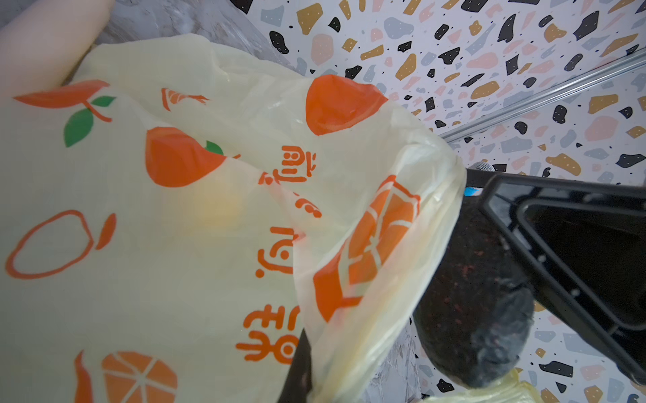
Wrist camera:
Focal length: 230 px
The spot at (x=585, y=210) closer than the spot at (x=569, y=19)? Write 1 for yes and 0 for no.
1
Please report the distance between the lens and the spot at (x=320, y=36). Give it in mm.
450
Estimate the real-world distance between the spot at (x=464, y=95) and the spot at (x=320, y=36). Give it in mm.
436
